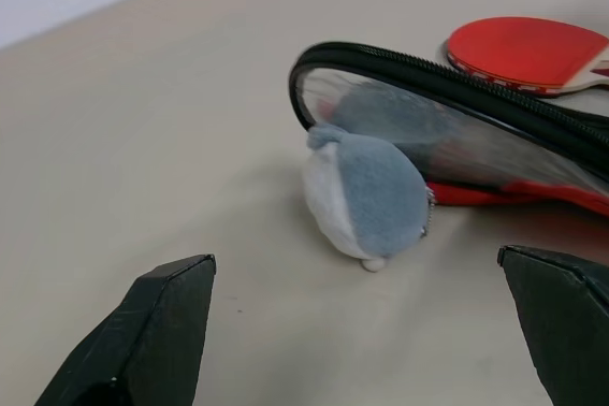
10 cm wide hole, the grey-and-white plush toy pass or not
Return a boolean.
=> True
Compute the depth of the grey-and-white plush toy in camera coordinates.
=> Around 21 cm
